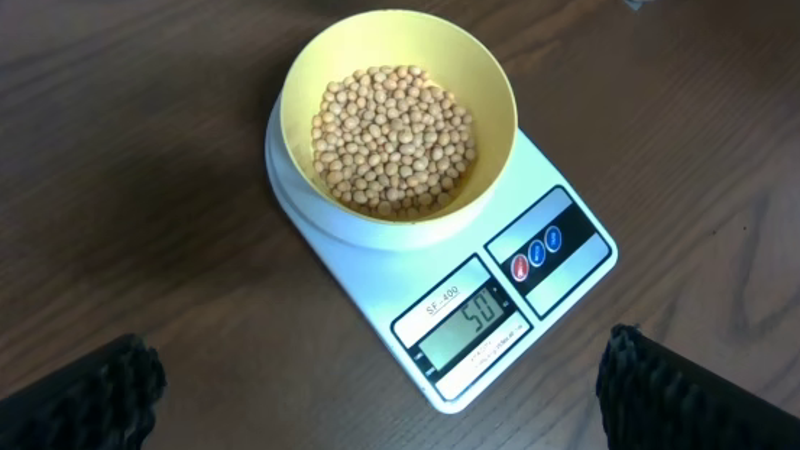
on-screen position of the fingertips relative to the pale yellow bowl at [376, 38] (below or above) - Below
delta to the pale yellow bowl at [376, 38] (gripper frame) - Left by 0.3 centimetres; up by 3.5 centimetres; forward by 20.7 centimetres
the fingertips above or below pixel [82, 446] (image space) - Above
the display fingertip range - 18.8 centimetres
